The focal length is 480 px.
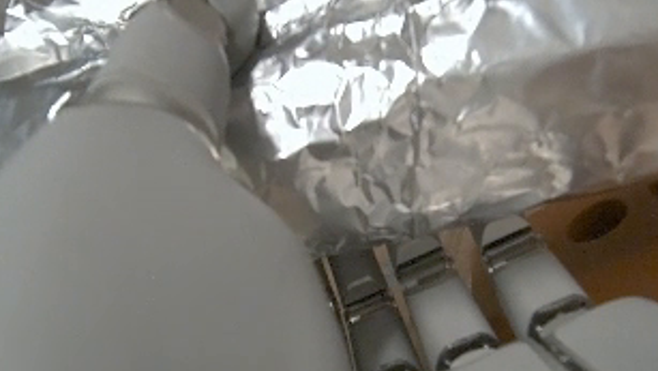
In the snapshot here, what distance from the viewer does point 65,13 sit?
0.414 feet

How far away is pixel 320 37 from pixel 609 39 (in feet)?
0.182

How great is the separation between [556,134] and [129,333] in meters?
0.085

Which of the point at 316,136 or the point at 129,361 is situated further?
the point at 316,136

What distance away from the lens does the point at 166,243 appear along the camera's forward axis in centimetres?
5.4

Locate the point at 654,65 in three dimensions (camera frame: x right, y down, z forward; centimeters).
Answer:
(6.1, -2.0, 9.2)

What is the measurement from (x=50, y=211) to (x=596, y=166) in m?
0.097

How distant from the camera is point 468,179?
0.099 metres

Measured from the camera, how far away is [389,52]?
0.331 feet

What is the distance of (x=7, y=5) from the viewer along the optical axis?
0.130 metres

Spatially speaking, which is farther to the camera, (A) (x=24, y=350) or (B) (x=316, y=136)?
(B) (x=316, y=136)

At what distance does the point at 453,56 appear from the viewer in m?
0.097

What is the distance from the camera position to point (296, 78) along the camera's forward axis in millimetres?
103

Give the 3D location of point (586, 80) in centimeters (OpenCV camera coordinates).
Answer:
(4.9, -1.8, 9.3)

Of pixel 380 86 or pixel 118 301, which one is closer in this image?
pixel 118 301

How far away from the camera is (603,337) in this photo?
0.222 feet

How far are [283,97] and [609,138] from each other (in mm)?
66

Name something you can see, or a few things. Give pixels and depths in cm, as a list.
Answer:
- wrinkled foil roll (558, 7): 9.5 cm
